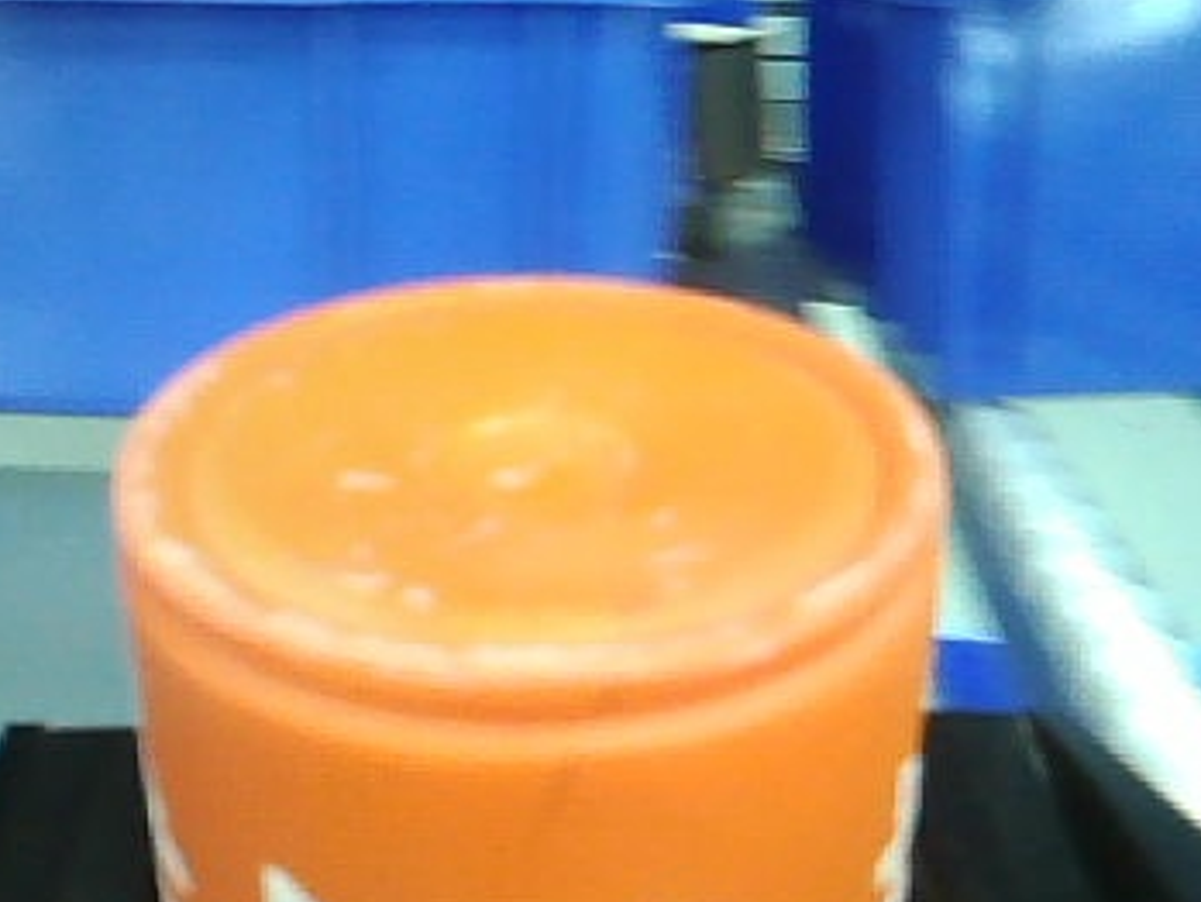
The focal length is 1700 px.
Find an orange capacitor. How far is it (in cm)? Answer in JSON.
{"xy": [528, 735], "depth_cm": 7.3}
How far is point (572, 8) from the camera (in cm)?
52.6
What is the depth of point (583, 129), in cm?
53.8
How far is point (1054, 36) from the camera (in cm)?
62.5
